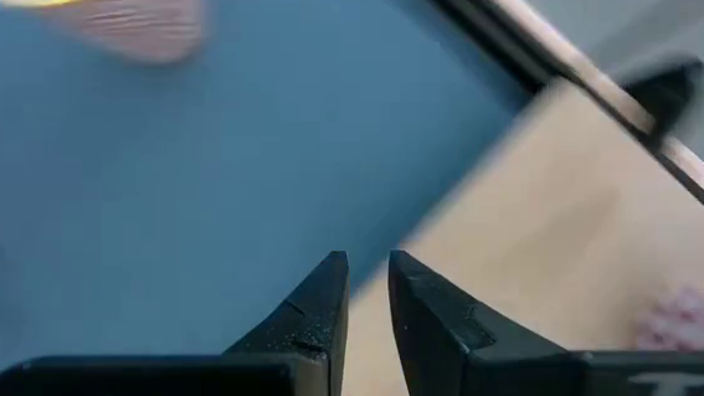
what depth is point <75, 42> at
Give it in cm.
27.9 centimetres
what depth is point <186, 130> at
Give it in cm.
27.6 centimetres
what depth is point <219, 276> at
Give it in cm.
26.9 centimetres
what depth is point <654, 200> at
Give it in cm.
22.9 centimetres
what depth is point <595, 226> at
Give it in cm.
22.8 centimetres
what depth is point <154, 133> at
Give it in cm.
27.5 centimetres
